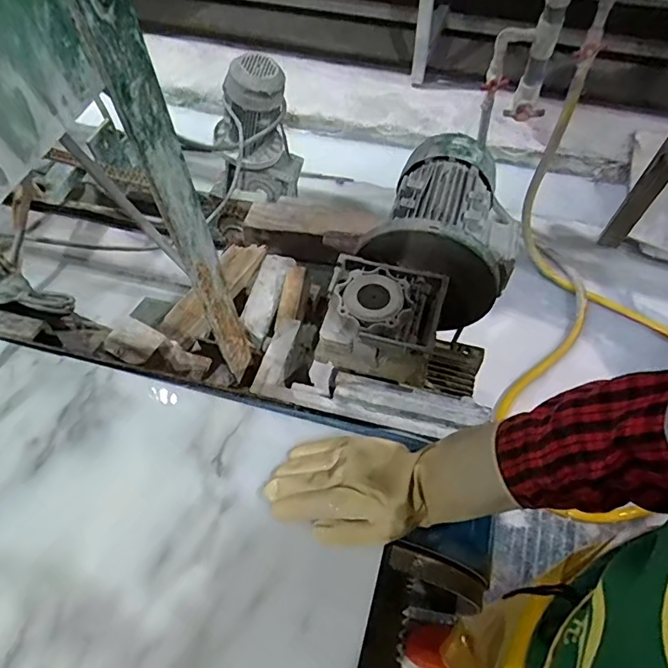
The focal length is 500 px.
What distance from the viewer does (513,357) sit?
1.58 m

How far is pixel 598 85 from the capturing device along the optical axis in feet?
6.87

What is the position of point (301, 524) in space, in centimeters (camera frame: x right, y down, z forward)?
(-3.4, 19.9, 51.7)

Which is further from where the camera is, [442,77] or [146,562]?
[442,77]

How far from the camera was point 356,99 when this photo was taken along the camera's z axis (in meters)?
2.14

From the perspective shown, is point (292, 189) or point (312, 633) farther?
point (292, 189)

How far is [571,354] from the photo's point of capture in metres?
1.56

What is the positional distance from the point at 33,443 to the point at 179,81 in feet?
7.28

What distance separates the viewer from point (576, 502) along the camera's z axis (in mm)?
388

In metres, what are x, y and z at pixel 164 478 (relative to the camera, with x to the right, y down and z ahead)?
(-0.188, 0.160, 0.551)

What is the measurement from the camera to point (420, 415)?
628mm

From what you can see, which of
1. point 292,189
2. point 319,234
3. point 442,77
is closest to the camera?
point 319,234

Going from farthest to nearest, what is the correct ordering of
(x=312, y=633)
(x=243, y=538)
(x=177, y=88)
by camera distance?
(x=177, y=88) → (x=243, y=538) → (x=312, y=633)

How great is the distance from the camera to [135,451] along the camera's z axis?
56.7 centimetres

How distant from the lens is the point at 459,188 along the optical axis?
2.266 feet

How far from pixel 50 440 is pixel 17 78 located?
1.419 feet

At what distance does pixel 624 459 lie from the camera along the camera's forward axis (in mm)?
325

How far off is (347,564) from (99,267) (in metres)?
1.52

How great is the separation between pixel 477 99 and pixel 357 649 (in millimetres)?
2045

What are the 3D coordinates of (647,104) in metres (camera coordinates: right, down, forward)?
(1.307, -0.954, 2.064)

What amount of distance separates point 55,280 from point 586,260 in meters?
1.80

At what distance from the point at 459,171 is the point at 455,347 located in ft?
0.82

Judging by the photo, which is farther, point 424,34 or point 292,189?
point 424,34
